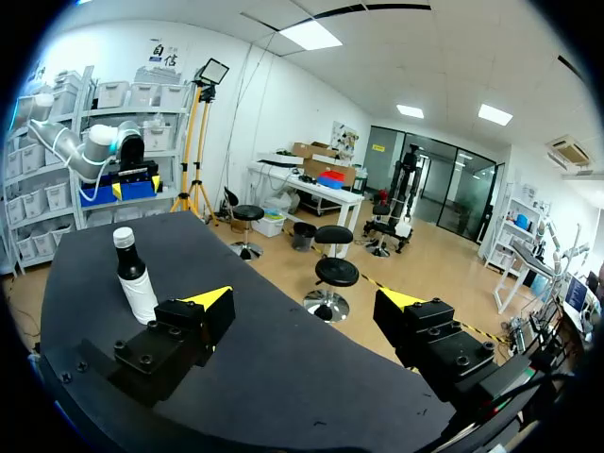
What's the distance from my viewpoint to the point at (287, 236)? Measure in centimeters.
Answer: 258.0 cm.
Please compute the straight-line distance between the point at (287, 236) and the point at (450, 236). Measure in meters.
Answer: 4.050 m.
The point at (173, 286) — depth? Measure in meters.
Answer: 0.393 m.
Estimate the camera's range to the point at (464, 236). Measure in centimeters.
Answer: 385.7 cm.
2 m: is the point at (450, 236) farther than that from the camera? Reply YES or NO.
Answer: YES.
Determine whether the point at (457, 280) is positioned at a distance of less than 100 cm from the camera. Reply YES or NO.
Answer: NO.
